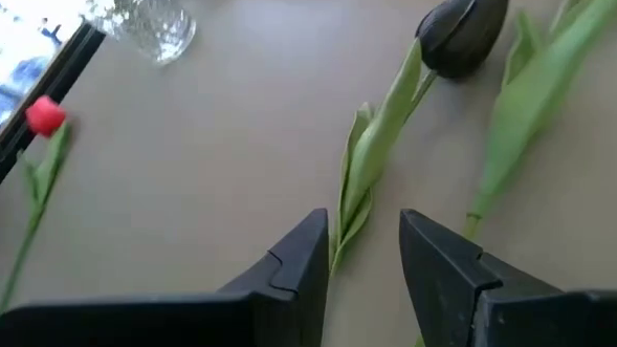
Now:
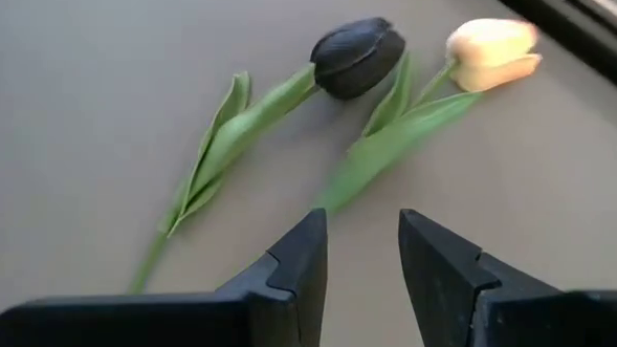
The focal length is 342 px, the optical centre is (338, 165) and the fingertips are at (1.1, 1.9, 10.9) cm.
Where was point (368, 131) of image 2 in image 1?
[507, 81]
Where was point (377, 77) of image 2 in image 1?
[491, 30]
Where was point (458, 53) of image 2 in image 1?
out of view
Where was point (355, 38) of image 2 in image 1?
[453, 1]
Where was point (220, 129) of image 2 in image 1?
[355, 149]
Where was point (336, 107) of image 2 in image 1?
[464, 90]
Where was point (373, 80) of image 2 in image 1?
[488, 35]
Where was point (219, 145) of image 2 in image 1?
[356, 162]
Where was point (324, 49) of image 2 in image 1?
[426, 25]
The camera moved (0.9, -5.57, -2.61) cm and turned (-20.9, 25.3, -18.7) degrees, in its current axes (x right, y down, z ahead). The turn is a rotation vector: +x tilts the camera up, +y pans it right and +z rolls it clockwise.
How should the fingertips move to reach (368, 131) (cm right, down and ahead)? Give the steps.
Same point in image 1: (507, 81)
Lens distortion: small
Corrected for the turn = (507, 81) rotated by (20.9, -25.3, 18.7) degrees = (393, -10)
Parallax in y = -10 - 131 = -141 px
Pixels from centre = -10 - 165 = -175 px
Depth = (focal length * move down - pixels from centre * move ahead) / parallax = (342 * (-5.57) - (-175) * (-2.61)) / (-141) = (-1904.94 - 456.75) / (-141) = -2361.69 / (-141) = 16.7 cm
Right of the camera = (x - centre x) * depth / focal length = (368 - 338) * 16.7 / 342 = 1.5 cm
Down from the camera = (y - centre y) * depth / focal length = (131 - 165) * 16.7 / 342 = -1.7 cm
From the fingertips = (right, down, depth) - fingertips = (1.5, -1.7, 16.7) - (1.1, 1.9, 10.9) = (0.4, -3.6, 5.8) cm
Is that point where the fingertips would close? no
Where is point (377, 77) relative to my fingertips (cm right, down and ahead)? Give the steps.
Same point in image 1: (491, 30)
Lens distortion: small
Corrected for the turn = (491, 30) rotated by (20.9, -25.3, 18.7) degrees = (403, -73)
Parallax in y = -73 - 77 = -150 px
Pixels from centre = -73 - 165 = -238 px
Depth = (focal length * move down - pixels from centre * move ahead) / parallax = (342 * (-5.57) - (-238) * (-2.61)) / (-150) = (-1904.94 - 621.18) / (-150) = -2526.12 / (-150) = 16.8 cm
Right of the camera = (x - centre x) * depth / focal length = (377 - 338) * 16.8 / 342 = 1.9 cm
Down from the camera = (y - centre y) * depth / focal length = (77 - 165) * 16.8 / 342 = -4.3 cm
From the fingertips = (right, down, depth) - fingertips = (1.9, -4.3, 16.8) - (1.1, 1.9, 10.9) = (0.8, -6.2, 5.9) cm
Is that point where the fingertips would close? no
